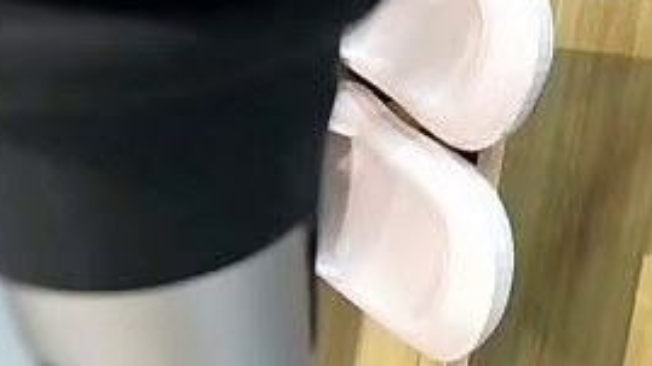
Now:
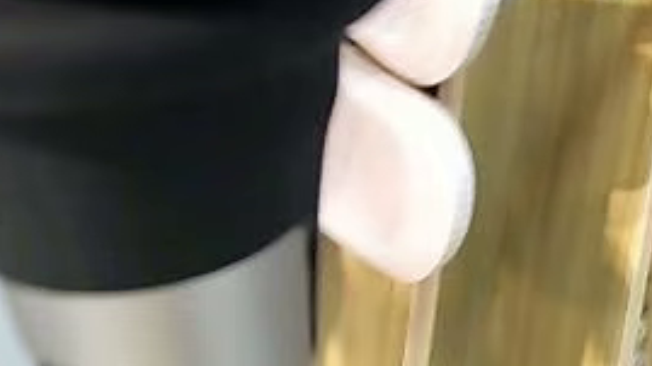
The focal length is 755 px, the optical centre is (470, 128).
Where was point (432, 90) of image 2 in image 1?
[472, 156]
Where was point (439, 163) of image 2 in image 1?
[479, 234]
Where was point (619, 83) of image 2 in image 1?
out of view
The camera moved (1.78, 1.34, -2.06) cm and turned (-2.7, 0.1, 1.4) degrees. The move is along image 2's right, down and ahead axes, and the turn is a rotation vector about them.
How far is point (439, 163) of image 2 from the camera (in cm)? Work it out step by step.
Match in image 1: (479, 234)
Lens distortion: small
With the camera's turn undone = (479, 234) rotated by (2.7, -0.1, -1.4) degrees = (480, 198)
Shift in x = 480 - 439 = 41 px
Pixels from centre = 480 - 470 = 10 px
Depth = (focal length * move right - pixels from centre * move ahead) / shift = (755 * 1.78 - 10 * (-2.06)) / 41 = (1343.9 - (-20.6)) / 41 = 1364.5 / 41 = 33.3 cm
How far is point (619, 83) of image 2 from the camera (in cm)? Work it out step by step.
Match in image 1: out of view, so can't triangulate
Depth by eye: about 50.5 cm
